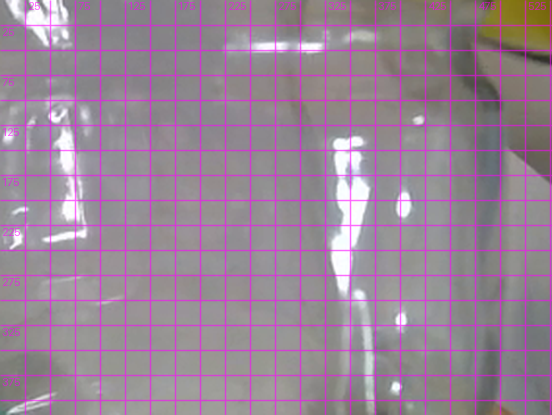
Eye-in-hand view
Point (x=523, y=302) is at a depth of 20.4 inches.
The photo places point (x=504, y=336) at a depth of 19.2 inches.
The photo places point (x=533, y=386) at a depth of 18.8 inches.
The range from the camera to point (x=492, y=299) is 19.7 inches.
